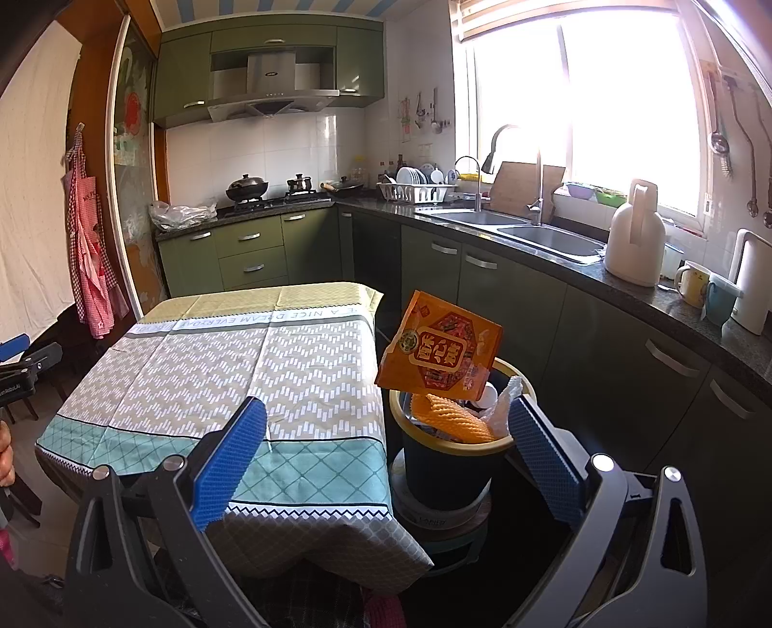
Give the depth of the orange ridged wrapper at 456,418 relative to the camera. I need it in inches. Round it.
14 inches
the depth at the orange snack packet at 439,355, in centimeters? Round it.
36 centimeters
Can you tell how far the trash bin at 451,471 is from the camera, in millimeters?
398 millimeters
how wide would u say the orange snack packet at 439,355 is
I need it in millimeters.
115 millimeters
